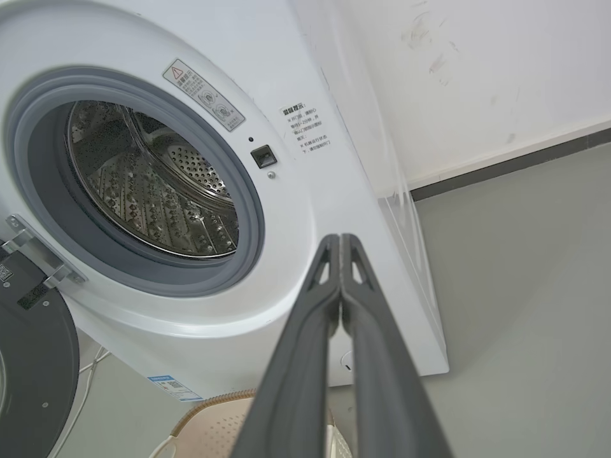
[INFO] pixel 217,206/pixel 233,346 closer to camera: Pixel 233,346
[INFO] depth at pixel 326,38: 0.333 m
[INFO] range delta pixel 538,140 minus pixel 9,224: 0.310 m
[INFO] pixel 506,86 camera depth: 0.750 m
